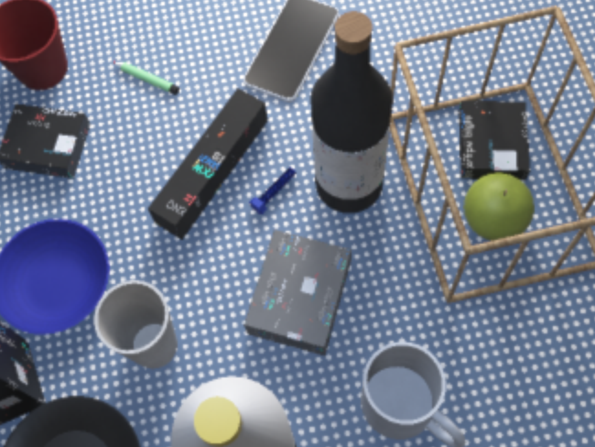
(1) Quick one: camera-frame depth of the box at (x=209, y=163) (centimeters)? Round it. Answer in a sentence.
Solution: The camera is 93 cm from the box at (x=209, y=163).
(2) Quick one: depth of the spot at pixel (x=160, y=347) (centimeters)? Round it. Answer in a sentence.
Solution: The camera is 81 cm from the spot at pixel (x=160, y=347).
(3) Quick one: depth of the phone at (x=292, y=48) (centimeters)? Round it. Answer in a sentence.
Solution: The camera is 102 cm from the phone at (x=292, y=48).
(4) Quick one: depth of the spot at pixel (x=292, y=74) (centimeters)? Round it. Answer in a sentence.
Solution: The camera is 101 cm from the spot at pixel (x=292, y=74).
